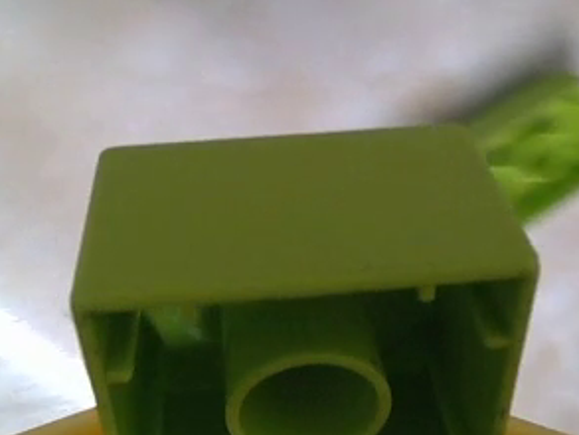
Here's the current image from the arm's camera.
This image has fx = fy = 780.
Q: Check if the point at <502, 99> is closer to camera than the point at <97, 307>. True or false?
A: False.
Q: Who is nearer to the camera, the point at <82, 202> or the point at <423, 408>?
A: The point at <423, 408> is closer to the camera.
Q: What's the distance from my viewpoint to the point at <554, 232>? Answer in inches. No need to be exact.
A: It's 9in away.
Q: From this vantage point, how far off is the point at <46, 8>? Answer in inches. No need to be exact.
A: Approximately 5in.
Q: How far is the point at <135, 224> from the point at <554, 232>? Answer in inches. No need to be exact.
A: Around 7in.
